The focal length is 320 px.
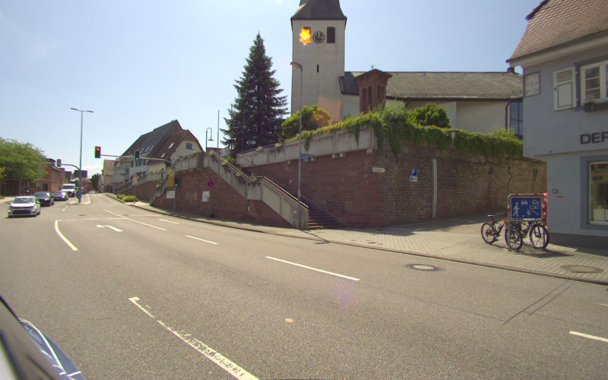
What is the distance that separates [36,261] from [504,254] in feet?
39.4

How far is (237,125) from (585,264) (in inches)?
1247

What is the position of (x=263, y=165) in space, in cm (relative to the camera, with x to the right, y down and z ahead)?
(-279, -178, 2459)

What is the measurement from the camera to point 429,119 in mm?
25496

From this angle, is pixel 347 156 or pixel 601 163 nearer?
pixel 601 163

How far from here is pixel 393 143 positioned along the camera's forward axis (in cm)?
1714

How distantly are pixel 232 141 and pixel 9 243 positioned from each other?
25.6 m

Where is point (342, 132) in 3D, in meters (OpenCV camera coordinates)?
(2.38, -2.99, 17.30)

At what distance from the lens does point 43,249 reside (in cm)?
944

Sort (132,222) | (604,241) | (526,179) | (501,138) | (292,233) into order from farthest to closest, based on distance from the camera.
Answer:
1. (526,179)
2. (501,138)
3. (132,222)
4. (292,233)
5. (604,241)

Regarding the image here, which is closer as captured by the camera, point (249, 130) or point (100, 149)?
point (100, 149)

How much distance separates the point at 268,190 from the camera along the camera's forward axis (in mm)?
18608

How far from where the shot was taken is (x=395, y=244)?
428 inches

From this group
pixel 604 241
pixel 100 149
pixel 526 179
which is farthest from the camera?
pixel 100 149

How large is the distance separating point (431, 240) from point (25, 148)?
7247 cm

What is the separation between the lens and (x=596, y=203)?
900cm

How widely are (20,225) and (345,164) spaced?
18.7 metres

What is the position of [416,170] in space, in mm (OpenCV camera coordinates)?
(6566, -1010, 17742)

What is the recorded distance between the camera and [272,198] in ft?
60.0

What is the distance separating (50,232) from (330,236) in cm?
1244

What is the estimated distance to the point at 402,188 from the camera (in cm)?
1717

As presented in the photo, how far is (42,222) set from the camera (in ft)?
67.2

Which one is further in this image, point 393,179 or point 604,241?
point 393,179
